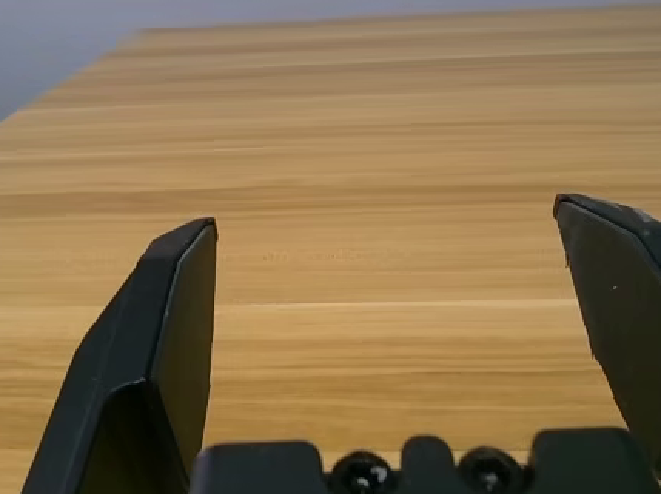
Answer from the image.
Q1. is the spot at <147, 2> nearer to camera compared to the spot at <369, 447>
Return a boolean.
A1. false

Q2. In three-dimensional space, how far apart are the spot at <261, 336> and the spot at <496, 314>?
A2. ~0.108 metres

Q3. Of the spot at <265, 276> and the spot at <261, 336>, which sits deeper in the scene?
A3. The spot at <265, 276> lies farther out.

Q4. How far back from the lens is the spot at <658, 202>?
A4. It's roughly 0.366 metres from the lens.

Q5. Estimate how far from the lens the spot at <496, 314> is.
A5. I'd estimate 0.282 metres.

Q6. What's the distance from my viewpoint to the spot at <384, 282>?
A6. 0.308 metres or so.

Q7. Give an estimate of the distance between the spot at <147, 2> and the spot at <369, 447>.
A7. I'd say 1.157 metres.

